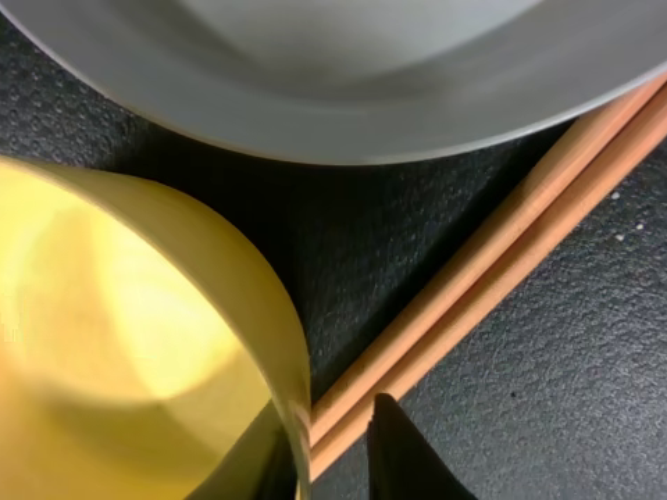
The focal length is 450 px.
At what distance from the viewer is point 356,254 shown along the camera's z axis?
0.11 meters

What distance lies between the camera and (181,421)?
5.34 inches

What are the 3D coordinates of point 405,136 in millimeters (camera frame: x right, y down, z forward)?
(14, -22, 88)

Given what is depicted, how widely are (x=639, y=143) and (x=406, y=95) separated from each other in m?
0.05

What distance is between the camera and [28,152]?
0.405 feet

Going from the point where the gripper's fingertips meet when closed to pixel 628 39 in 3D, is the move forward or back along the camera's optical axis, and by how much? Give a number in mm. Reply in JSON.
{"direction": "back", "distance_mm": 18}

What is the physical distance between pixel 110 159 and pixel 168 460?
0.09 metres

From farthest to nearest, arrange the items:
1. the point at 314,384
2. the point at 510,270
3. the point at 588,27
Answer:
the point at 314,384 → the point at 510,270 → the point at 588,27

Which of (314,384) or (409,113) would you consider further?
(314,384)

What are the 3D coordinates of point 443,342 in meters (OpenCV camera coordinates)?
(0.028, 0.023, 0.114)

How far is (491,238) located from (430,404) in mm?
50

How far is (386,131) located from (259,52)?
0.04 meters

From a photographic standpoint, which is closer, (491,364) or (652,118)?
(652,118)

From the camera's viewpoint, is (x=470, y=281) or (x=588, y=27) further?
(x=470, y=281)

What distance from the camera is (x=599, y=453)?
0.12 meters

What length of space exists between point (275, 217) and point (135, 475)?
8.7 cm

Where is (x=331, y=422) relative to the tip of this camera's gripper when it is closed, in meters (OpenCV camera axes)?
(0.000, 0.015, 0.034)

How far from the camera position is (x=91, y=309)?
0.13m

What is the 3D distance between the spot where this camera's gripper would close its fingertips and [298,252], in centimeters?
4.1

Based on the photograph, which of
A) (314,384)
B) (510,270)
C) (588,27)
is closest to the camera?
(588,27)

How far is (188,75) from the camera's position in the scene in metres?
0.10

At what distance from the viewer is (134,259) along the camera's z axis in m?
0.13

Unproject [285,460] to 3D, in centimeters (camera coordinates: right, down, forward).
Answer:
(-0.8, 3.4, 7.3)

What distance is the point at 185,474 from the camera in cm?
13.0

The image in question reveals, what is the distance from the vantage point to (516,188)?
0.331 ft

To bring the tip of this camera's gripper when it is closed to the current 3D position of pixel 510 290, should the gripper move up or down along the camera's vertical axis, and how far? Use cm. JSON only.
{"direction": "up", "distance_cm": 2.5}
